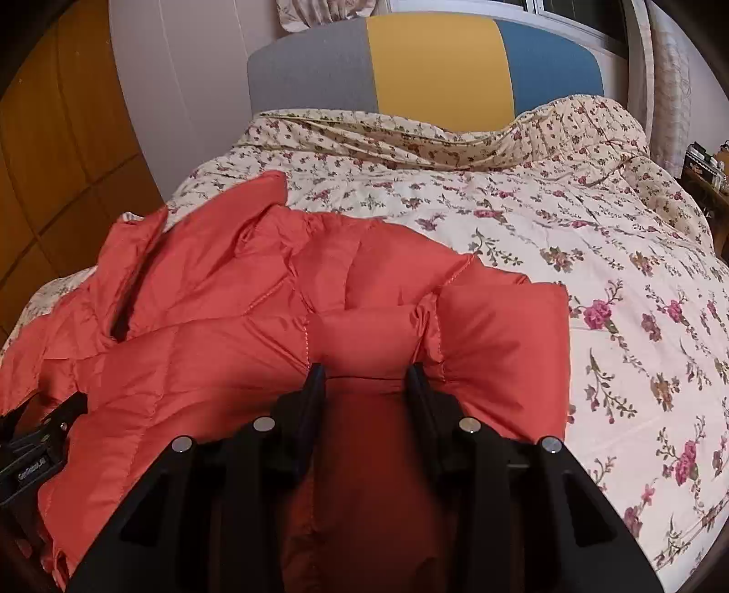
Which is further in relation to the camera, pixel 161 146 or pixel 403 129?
pixel 161 146

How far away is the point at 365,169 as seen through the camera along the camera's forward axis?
25.60 inches

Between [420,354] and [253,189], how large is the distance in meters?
0.177

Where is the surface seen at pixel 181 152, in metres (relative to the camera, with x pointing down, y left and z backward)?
(-0.779, 0.919, -1.025)

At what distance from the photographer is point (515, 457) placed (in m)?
0.064

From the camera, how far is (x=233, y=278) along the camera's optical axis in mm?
152

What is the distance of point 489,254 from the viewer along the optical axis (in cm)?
17.5

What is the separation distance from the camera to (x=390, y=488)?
77 millimetres

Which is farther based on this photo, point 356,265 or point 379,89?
point 379,89

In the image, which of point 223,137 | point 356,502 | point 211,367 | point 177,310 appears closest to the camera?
point 356,502

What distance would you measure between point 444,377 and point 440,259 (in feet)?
0.187

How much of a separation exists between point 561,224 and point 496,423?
20.6 centimetres

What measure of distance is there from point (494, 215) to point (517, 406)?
17.6cm

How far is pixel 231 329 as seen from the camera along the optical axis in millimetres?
115

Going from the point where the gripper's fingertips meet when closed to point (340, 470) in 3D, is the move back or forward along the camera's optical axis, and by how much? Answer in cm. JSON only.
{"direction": "back", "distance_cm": 4.5}

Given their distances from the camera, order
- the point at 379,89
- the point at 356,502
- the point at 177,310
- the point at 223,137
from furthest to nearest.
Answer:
1. the point at 223,137
2. the point at 379,89
3. the point at 177,310
4. the point at 356,502

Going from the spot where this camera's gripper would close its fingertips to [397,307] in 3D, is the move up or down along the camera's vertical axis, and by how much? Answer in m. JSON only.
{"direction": "up", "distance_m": 0.037}

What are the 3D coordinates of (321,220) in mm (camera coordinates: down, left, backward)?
(-61, 30, -189)

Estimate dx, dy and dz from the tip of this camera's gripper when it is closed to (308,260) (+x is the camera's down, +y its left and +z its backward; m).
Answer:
(-0.063, 0.033, -0.027)

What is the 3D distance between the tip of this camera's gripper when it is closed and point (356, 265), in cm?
5.9

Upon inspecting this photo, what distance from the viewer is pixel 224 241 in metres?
0.163

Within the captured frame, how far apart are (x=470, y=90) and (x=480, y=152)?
198 mm

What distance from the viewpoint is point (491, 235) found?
18.8 cm

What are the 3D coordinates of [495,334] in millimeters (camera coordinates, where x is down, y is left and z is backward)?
(10, -47, -95)

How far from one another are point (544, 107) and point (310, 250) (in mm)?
792

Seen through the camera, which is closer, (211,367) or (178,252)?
(211,367)

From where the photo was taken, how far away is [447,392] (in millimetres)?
100
